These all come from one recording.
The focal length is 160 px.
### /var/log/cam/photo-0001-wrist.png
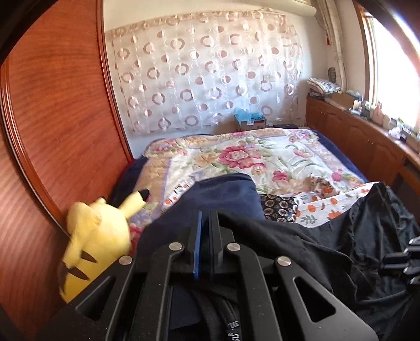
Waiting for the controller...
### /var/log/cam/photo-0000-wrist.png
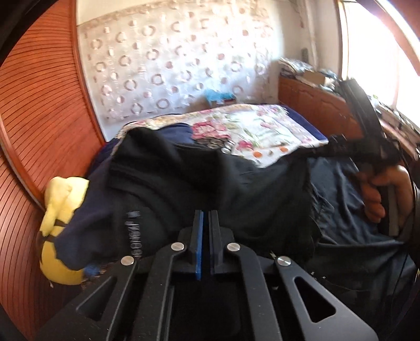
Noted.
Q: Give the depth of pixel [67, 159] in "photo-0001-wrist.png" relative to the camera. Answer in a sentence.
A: Pixel [67, 159] in "photo-0001-wrist.png" sits about 0.444 meters away.
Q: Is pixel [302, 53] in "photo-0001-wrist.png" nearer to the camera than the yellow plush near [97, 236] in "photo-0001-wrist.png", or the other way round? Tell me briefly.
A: Closer: the yellow plush near [97, 236] in "photo-0001-wrist.png"
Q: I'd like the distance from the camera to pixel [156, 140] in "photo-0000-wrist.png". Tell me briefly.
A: Estimated at 0.160 meters.
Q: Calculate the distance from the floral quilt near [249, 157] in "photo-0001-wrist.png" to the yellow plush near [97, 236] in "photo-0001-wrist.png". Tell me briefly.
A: Looks like 0.862 meters.
